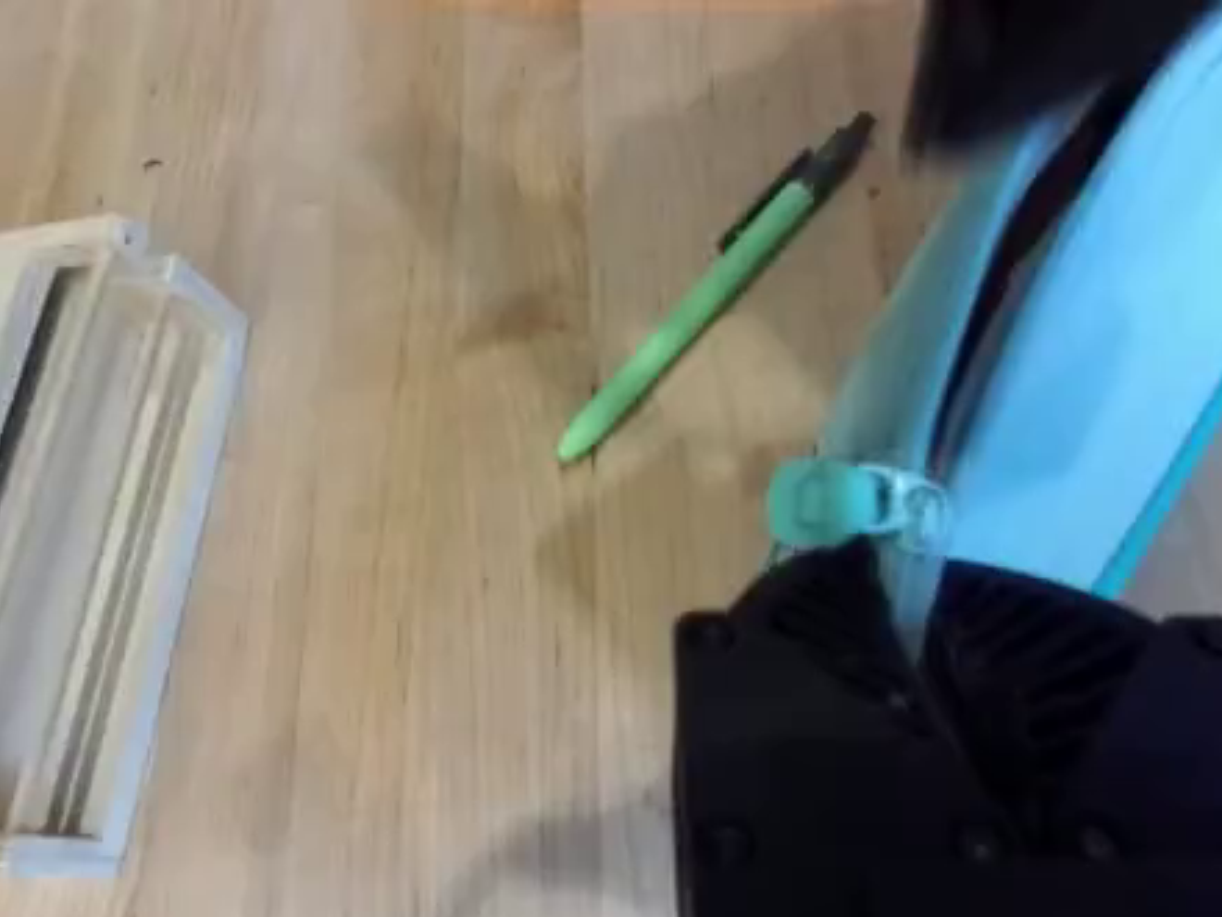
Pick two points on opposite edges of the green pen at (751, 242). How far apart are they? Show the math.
True size ≈ 14.7 cm
Edges: (559, 452), (869, 114)
Size in the image = sqrt((869 - 559)^2 + (452 - 114)^2) = 459 px
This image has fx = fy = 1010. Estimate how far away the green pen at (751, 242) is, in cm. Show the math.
Depth = focal length * true size / size in the image = 1010 * 14.7 / 459 = 32.3 cm
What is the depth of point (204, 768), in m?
0.301
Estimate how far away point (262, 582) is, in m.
0.319
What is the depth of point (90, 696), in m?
0.299
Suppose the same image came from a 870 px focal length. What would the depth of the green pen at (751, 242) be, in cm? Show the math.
Depth = focal length * true size / size in the image = 870 * 14.7 / 459 = 27.9 cm
